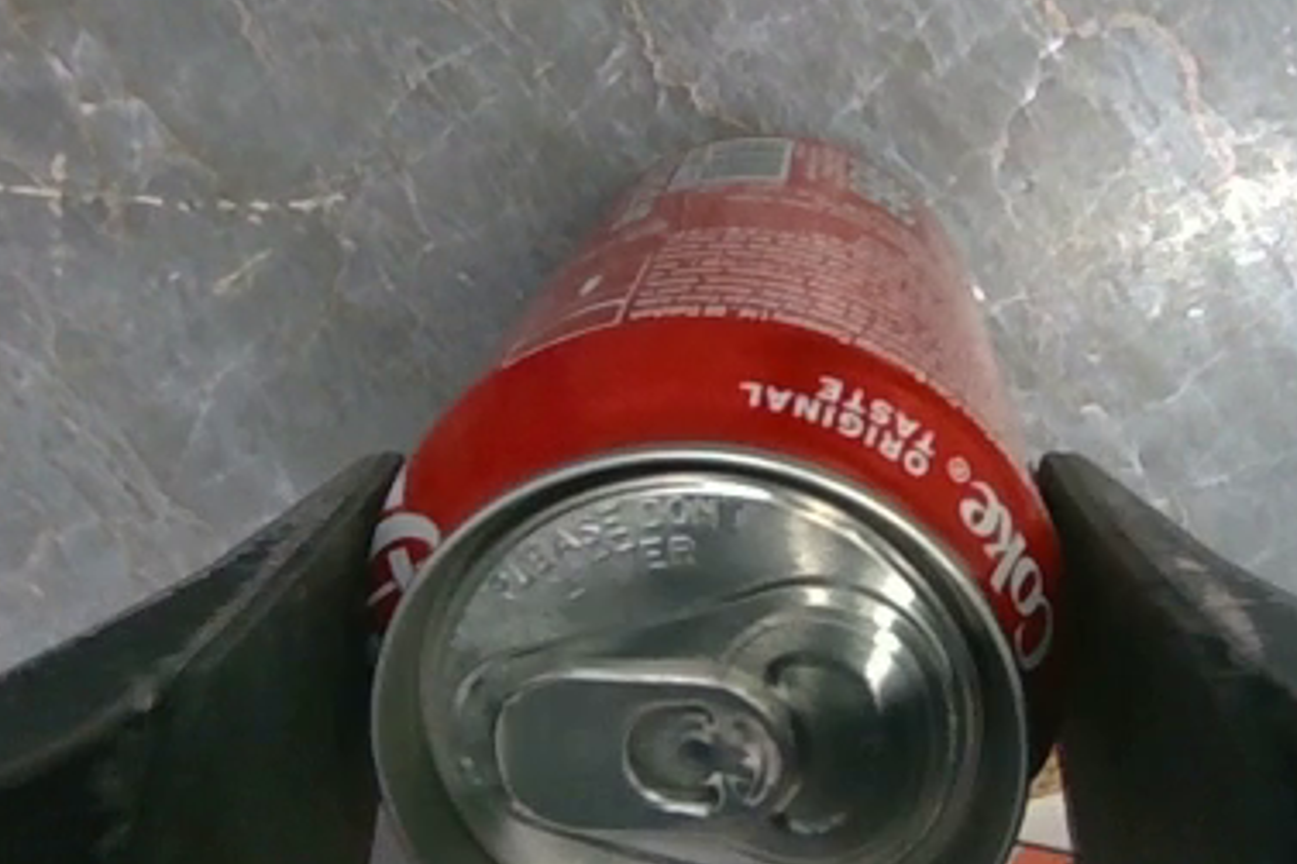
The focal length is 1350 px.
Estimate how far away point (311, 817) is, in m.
0.104
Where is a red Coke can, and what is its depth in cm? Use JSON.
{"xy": [717, 559], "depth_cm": 10.4}
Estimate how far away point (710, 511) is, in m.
0.103
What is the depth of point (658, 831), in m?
0.109
